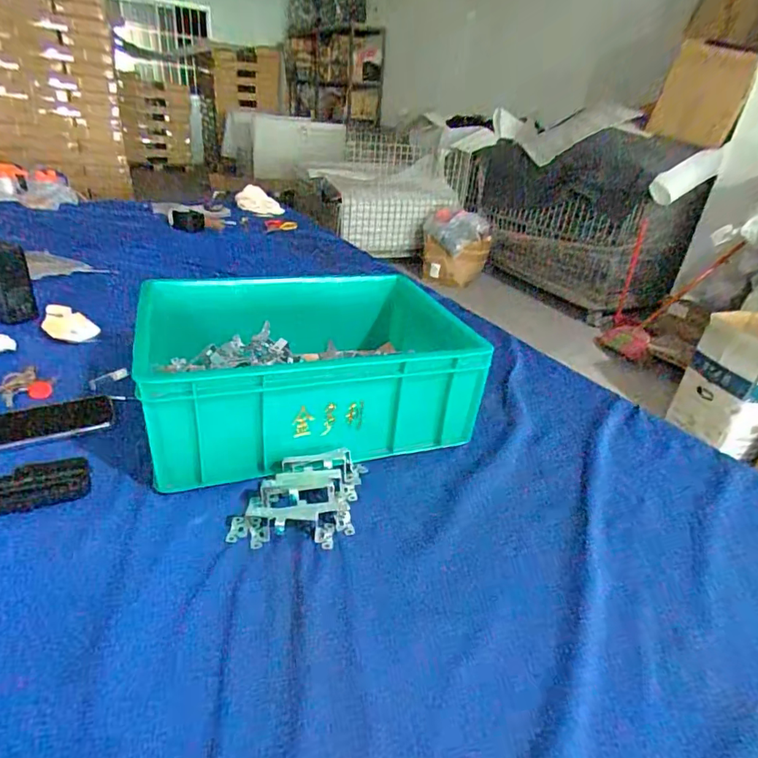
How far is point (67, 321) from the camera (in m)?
0.79
